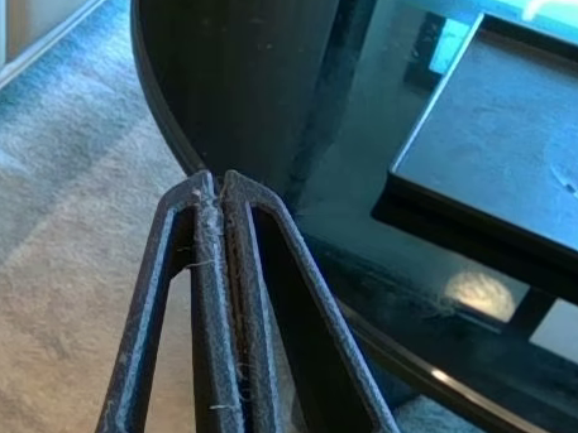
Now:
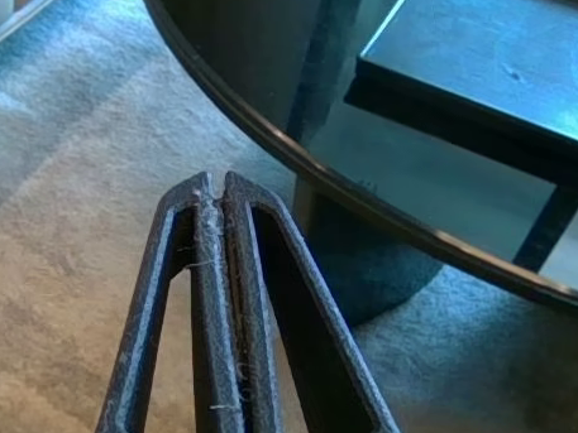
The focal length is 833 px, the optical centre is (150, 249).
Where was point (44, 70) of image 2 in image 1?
[40, 120]
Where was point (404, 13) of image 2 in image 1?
[440, 108]
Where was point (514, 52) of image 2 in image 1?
[566, 157]
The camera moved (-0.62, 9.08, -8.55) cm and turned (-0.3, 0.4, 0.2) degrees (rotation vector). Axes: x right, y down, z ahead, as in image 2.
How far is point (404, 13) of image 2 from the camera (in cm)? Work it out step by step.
Match in image 1: (440, 108)
Lens distortion: small
With the camera's turn undone = (440, 108) rotated by (0.3, -0.4, -0.2) degrees = (433, 103)
Parallax in y = 103 - 13 = 90 px
Pixels from centre = 103 - 249 = -146 px
Depth = (focal length * move down - pixels from centre * move ahead) / parallax = (833 * 9.08 - (-146) * (-8.55)) / 90 = (7563.64 - 1248.3) / 90 = 6315.34 / 90 = 70.2 cm
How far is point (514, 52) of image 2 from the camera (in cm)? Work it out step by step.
Match in image 1: (566, 157)
Lens distortion: small
With the camera's turn undone = (566, 157) rotated by (0.3, -0.4, -0.2) degrees = (559, 151)
Parallax in y = 151 - 52 = 99 px
Pixels from centre = 151 - 249 = -98 px
Depth = (focal length * move down - pixels from centre * move ahead) / parallax = (833 * 9.08 - (-98) * (-8.55)) / 99 = (7563.64 - 837.9) / 99 = 6725.74 / 99 = 67.9 cm
